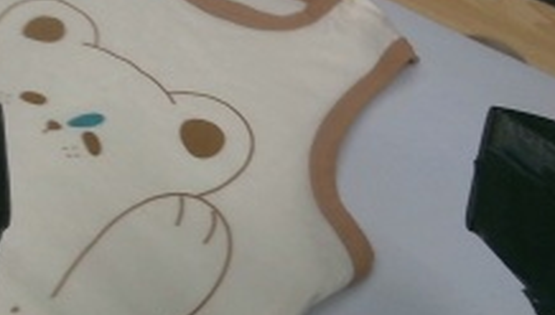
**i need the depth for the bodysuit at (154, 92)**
262 mm

